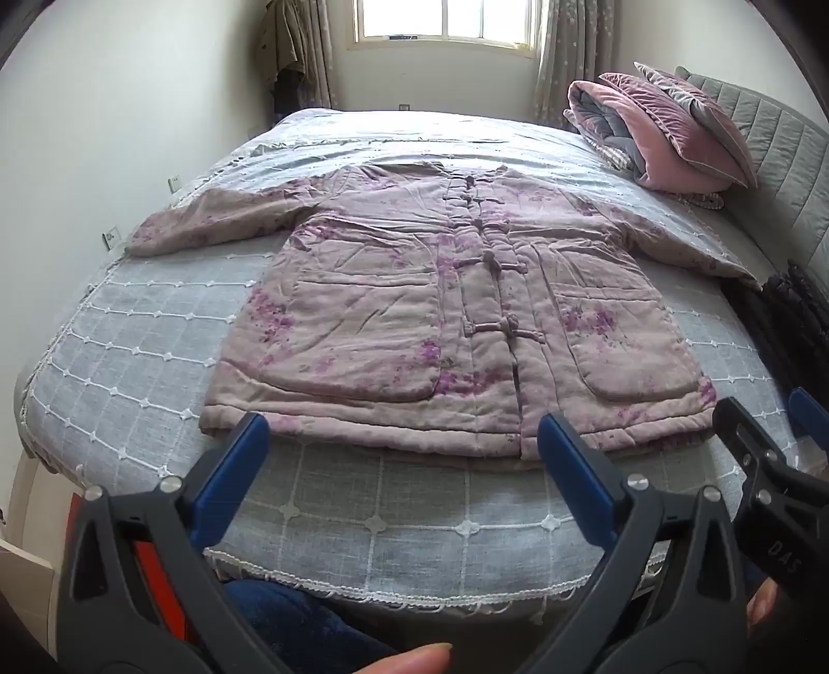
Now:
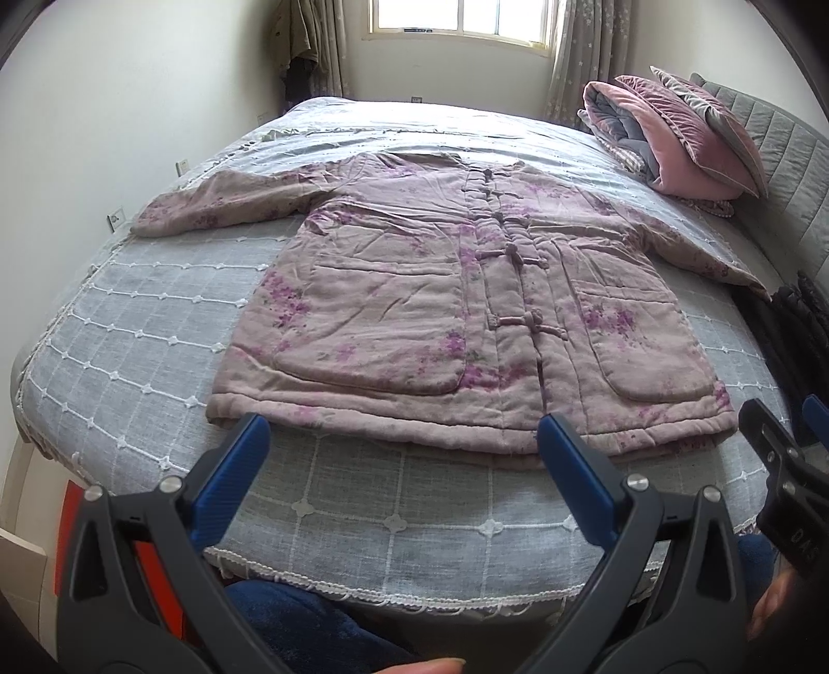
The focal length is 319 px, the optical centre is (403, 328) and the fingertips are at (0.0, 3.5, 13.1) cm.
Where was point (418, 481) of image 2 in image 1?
[396, 485]
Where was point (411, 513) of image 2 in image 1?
[390, 515]
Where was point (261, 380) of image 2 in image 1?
[248, 392]
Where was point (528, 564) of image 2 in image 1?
[506, 563]
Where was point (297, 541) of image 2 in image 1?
[284, 542]
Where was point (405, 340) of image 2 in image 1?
[382, 351]
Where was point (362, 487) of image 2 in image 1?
[343, 491]
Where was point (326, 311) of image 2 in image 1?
[307, 325]
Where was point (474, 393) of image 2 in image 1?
[449, 399]
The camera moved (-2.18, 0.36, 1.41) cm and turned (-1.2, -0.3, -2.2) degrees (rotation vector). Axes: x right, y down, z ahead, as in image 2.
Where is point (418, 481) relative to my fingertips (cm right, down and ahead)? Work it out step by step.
In image 1: (396, 485)
Lens distortion: too large to triangulate
Depth by eye: about 23.1 cm
Right of the camera: about 1.2 cm
Down from the camera: about 12.2 cm
Offset = (right, down, depth) - fingertips = (1.2, 12.2, 23.1) - (0.0, 3.5, 13.1) = (1.2, 8.7, 10.0) cm
Would the fingertips close on that exact spot? no
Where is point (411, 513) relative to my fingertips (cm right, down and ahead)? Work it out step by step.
In image 1: (390, 515)
Lens distortion: too large to triangulate
Depth by eye: about 21.3 cm
Right of the camera: about 0.6 cm
Down from the camera: about 14.1 cm
Offset = (right, down, depth) - fingertips = (0.6, 14.1, 21.3) - (0.0, 3.5, 13.1) = (0.6, 10.6, 8.2) cm
Would the fingertips close on that exact spot? no
